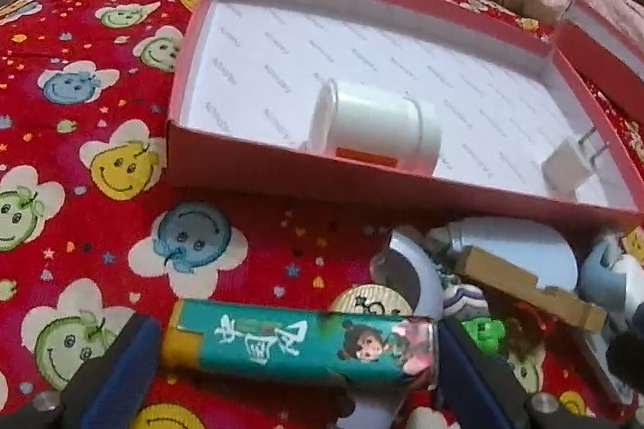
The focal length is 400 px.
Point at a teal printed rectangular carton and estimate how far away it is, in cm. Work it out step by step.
Pixel: (302, 343)
Edge pixels: (297, 384), (303, 309)
Apparent size = √((303 - 297)² + (384 - 309)²) = 75 px
Actual size ≈ 2.2 cm
Depth = focal length × actual size / apparent size = 400 × 2.2 / 75 = 11.7 cm
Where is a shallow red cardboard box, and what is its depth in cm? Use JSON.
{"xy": [367, 165], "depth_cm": 12.9}
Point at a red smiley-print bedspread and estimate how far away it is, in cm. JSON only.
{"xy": [17, 132], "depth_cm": 14.2}
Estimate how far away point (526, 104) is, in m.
0.248
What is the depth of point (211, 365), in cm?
10.6
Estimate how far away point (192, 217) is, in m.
0.142
